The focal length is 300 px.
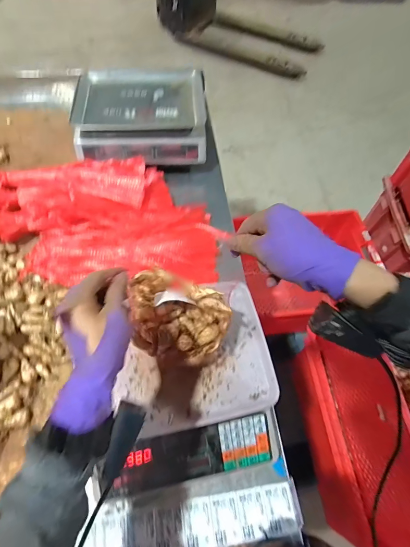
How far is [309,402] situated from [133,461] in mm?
746

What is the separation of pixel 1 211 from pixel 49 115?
41.9 centimetres

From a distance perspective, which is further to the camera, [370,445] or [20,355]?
[370,445]

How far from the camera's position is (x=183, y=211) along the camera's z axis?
75.2cm

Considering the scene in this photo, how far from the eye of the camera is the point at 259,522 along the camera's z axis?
45.6 cm

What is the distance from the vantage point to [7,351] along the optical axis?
54.4cm

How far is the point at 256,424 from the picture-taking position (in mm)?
474

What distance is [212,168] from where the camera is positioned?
2.809 feet

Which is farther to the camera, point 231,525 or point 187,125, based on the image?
point 187,125

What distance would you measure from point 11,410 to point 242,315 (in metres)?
0.426

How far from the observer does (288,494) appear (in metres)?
0.472

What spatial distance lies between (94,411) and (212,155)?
0.790m

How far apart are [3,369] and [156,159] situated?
1.928ft

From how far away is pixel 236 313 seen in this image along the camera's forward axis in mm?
540

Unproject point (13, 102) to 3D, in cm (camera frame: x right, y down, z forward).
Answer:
(-62.8, -56.1, 96.6)

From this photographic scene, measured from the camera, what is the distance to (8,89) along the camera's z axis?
100.8cm

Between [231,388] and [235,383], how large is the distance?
1.1cm

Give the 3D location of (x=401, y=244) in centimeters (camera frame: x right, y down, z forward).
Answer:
(83.4, -12.2, 128.3)

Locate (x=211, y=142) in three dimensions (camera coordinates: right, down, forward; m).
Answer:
(0.018, -0.388, 0.882)

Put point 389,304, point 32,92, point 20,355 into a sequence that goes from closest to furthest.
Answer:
point 389,304, point 20,355, point 32,92

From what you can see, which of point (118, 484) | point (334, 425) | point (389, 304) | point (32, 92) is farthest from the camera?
point (32, 92)

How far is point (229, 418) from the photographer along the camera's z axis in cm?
45.0

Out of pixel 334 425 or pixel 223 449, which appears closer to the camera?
pixel 223 449
